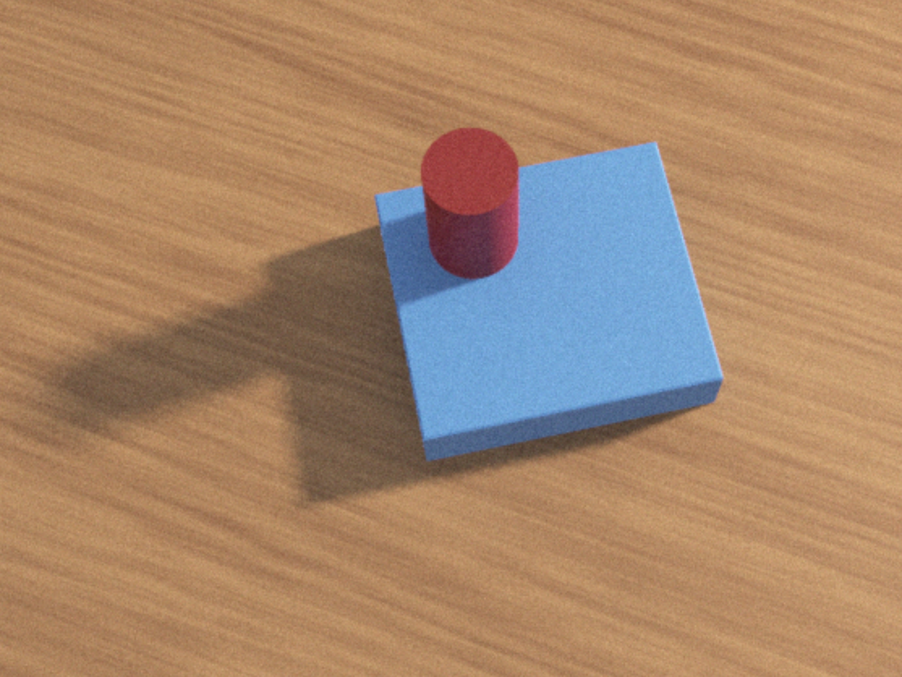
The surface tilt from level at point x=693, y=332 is 0°.
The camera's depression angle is 68°.
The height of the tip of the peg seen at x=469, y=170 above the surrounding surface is 33 mm.
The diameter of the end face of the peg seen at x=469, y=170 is 21 mm.
